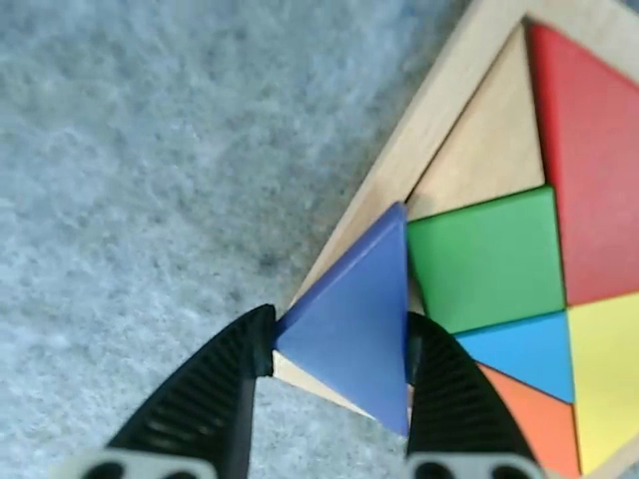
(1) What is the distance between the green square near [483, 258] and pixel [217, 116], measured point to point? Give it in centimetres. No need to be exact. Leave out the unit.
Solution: 7
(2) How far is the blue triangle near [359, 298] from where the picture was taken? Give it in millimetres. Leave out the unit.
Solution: 107
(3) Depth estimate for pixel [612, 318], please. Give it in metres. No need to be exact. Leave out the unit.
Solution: 0.12
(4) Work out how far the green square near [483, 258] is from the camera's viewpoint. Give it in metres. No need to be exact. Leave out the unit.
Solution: 0.11
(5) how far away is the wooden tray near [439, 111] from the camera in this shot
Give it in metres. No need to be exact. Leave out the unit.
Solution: 0.10
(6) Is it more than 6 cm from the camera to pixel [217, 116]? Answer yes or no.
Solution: yes
